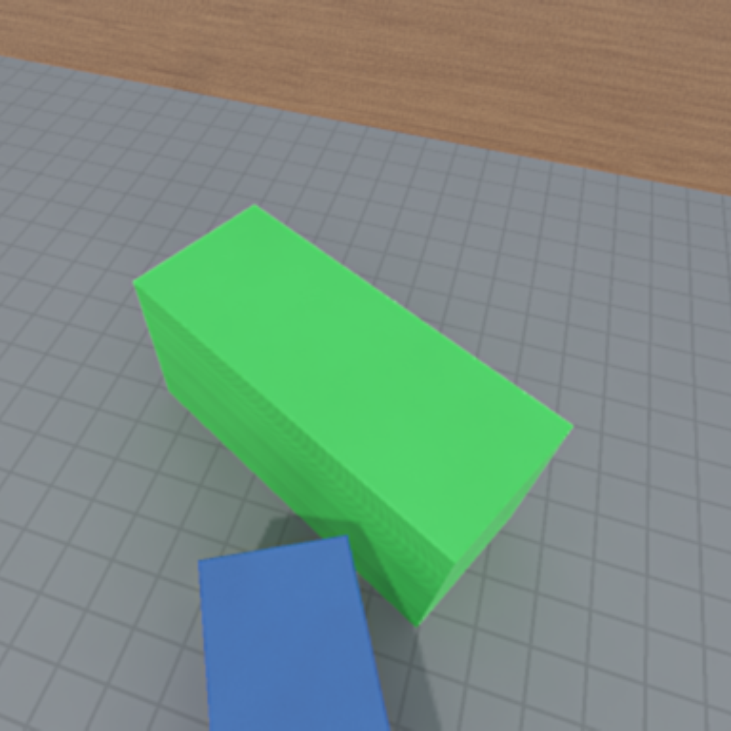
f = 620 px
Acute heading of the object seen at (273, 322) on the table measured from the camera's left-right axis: 42°
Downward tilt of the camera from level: 54°
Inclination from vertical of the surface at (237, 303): 90°
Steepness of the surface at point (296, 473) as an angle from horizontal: 90°
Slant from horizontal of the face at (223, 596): 0°
